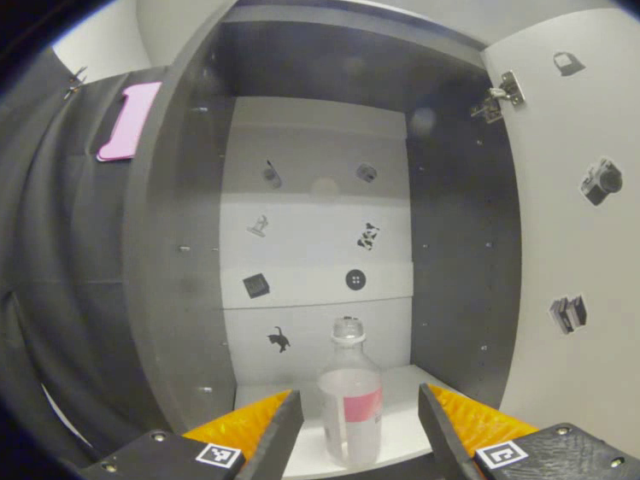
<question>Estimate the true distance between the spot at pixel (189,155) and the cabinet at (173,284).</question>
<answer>Close to 150 millimetres.</answer>
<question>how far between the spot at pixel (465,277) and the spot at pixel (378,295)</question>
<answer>Close to 190 millimetres.</answer>
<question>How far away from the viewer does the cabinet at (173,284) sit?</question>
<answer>The cabinet at (173,284) sits about 216 millimetres away.</answer>
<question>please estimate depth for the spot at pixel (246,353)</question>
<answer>Roughly 453 millimetres.</answer>
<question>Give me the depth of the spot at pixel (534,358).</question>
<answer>219 millimetres.</answer>
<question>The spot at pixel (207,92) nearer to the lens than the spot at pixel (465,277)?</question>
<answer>Yes</answer>
